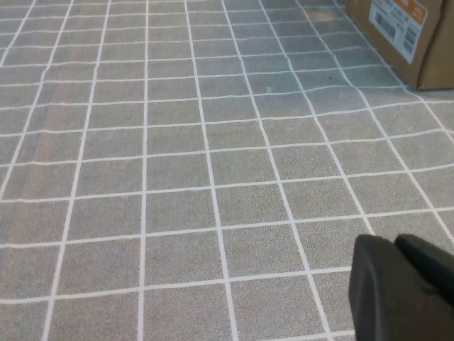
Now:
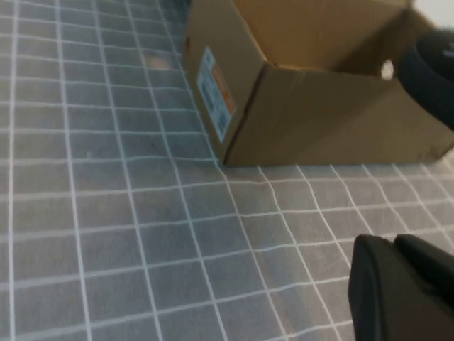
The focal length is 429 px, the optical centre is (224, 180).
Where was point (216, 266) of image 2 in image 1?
[427, 177]
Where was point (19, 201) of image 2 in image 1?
[210, 125]
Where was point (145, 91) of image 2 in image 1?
[314, 38]
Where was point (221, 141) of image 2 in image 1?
[411, 62]
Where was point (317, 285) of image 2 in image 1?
out of view
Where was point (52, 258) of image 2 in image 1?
[248, 168]
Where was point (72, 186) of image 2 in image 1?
[257, 114]
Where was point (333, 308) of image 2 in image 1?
out of view
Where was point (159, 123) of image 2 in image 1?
[334, 61]
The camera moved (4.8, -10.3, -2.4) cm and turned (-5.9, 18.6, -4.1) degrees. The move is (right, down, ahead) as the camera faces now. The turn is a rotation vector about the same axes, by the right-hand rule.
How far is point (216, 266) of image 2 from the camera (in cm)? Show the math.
Match in image 1: (427, 177)
Lens distortion: small
Without the rotation = (427, 177) rotated by (5.9, -18.6, 4.1) degrees = (276, 143)
Parallax in y = 143 - 266 = -123 px
Pixels from centre = 143 - 180 = -37 px
Depth = (focal length · move down - pixels from centre · move ahead) / parallax = (429 · (-10.3) - (-37) · (-2.4)) / (-123) = (-4418.7 - 88.8) / (-123) = -4507.5 / (-123) = 36.6 cm
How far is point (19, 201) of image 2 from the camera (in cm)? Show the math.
Match in image 1: (210, 125)
Lens distortion: small
Without the rotation = (210, 125) rotated by (5.9, -18.6, 4.1) degrees = (68, 68)
Parallax in y = 68 - 201 = -133 px
Pixels from centre = 68 - 180 = -112 px
Depth = (focal length · move down - pixels from centre · move ahead) / parallax = (429 · (-10.3) - (-112) · (-2.4)) / (-133) = (-4418.7 - 268.8) / (-133) = -4687.5 / (-133) = 35.2 cm
